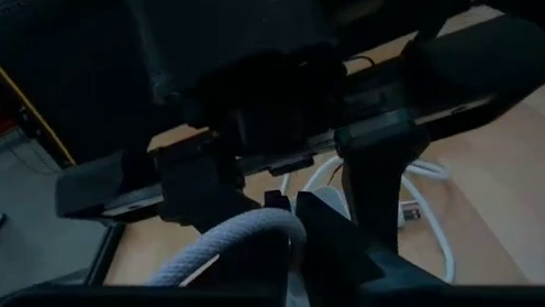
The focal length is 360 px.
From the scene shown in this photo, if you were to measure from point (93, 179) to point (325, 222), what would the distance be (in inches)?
3.62

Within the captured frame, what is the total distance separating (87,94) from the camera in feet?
4.08

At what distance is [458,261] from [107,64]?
1.21 meters

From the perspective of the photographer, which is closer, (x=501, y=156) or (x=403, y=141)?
(x=403, y=141)

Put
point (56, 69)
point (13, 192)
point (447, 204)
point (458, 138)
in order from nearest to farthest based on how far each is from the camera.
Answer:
point (447, 204) < point (458, 138) < point (56, 69) < point (13, 192)

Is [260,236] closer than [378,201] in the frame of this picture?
Yes

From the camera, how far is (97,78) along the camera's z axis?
1.22 meters

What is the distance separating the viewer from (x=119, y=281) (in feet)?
1.58

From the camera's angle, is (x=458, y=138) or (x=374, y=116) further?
(x=458, y=138)

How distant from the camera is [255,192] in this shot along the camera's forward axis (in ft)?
1.71

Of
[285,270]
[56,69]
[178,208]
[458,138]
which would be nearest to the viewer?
[285,270]

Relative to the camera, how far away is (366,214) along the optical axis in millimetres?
141

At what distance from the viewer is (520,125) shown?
427mm

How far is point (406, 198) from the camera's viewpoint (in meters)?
0.40

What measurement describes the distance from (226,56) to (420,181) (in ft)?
1.24

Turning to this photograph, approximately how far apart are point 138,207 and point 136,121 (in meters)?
1.28

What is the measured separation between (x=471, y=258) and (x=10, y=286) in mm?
2653

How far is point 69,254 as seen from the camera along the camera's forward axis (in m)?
2.16

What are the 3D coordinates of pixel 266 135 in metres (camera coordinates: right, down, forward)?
(-0.002, -0.006, 0.125)

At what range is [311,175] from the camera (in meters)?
0.50

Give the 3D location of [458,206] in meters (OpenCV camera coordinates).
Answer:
(0.192, 0.054, 0.376)

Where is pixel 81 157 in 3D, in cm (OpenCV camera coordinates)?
(-76.6, 1.8, 138.8)
